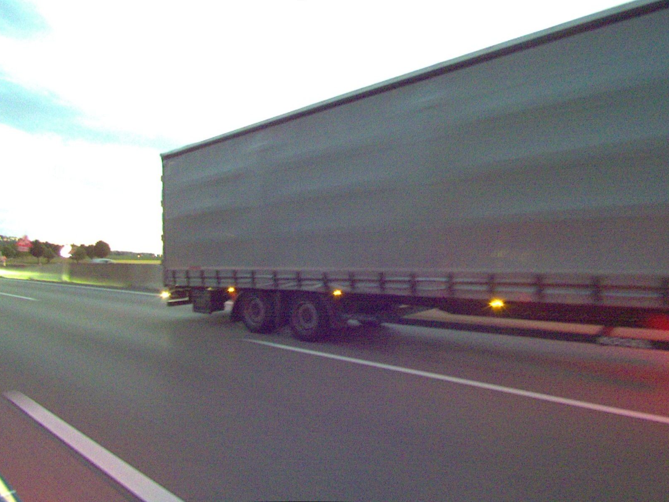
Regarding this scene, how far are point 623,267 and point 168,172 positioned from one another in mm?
8792

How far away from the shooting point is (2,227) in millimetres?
33875

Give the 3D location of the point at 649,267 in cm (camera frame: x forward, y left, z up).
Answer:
(441, -313, -16)

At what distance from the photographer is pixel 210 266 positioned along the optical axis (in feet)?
28.3

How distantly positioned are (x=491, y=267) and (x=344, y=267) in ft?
7.28

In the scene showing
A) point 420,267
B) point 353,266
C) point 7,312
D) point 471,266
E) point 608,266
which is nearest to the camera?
point 608,266

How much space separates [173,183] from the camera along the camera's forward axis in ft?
31.0

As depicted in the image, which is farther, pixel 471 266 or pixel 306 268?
pixel 306 268

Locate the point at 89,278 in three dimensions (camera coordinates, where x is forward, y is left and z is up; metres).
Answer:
(21.87, 13.38, -1.46)

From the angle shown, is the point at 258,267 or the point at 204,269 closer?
the point at 258,267

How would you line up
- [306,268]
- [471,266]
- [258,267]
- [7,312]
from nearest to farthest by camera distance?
[471,266], [306,268], [258,267], [7,312]

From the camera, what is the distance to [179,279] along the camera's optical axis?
932 centimetres

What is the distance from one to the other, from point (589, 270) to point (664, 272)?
0.61 m

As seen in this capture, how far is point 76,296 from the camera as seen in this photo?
52.4 ft

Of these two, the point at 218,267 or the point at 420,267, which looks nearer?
the point at 420,267

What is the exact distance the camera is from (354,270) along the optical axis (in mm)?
6491

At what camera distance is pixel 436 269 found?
18.7 ft

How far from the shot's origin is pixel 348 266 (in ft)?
21.5

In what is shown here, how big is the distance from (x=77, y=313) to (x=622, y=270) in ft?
39.1

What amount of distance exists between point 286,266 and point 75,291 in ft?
51.3

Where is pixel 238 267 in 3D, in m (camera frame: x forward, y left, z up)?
(8.10, 1.91, -0.32)

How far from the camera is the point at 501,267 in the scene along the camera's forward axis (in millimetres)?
5222

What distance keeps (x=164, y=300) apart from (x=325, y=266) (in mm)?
5376
